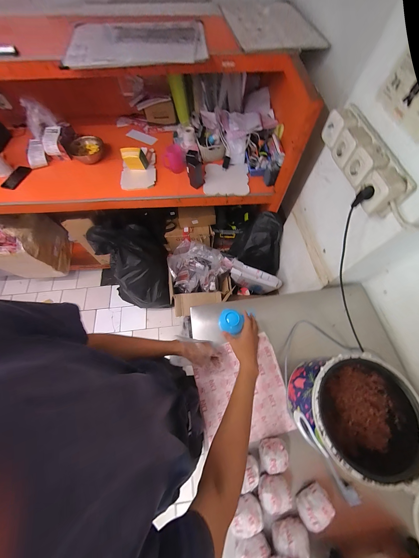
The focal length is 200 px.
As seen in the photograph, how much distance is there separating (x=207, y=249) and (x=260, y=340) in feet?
3.079

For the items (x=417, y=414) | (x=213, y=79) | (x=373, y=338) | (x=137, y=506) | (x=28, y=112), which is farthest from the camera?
(x=28, y=112)

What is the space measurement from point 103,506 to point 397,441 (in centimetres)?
64.8

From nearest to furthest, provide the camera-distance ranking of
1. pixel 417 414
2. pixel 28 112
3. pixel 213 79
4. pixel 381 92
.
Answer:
pixel 417 414 → pixel 381 92 → pixel 213 79 → pixel 28 112

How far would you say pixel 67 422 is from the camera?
0.215m

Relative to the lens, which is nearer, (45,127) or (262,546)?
(262,546)

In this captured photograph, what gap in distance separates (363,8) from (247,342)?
4.551 ft

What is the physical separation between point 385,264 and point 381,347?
380mm

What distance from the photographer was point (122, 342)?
1.672ft

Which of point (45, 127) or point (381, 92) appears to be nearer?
point (381, 92)

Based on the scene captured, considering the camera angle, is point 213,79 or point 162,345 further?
point 213,79

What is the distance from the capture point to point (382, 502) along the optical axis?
21.94 inches

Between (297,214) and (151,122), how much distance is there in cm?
123.8

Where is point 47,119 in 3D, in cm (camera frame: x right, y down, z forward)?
(-96.4, -94.7, 118.5)

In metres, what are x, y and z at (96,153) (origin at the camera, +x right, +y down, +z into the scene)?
(-0.667, -0.746, 1.180)

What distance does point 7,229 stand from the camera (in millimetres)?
1370

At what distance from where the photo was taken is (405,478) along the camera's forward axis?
0.414m

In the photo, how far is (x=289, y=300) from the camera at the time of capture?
778 millimetres

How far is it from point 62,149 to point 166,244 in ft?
2.695

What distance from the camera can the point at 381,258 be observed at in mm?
655

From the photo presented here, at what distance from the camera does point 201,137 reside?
1.112 meters

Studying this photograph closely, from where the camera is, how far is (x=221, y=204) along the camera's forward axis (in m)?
1.102

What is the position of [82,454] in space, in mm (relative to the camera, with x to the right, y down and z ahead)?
(-130, 179, 205)
